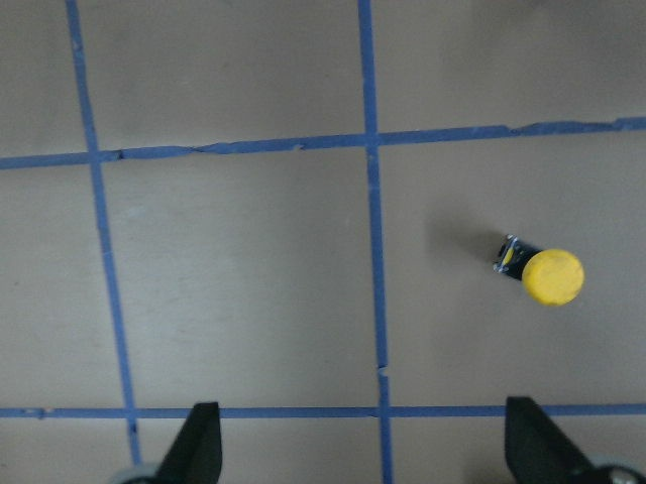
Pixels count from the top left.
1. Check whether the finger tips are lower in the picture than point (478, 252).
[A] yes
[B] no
A
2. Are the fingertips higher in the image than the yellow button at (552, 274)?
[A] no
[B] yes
A
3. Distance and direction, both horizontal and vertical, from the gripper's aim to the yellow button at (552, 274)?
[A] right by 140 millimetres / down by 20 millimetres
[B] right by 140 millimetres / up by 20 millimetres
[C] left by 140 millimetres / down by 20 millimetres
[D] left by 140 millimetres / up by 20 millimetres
B
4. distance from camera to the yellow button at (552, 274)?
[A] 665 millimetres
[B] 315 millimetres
B
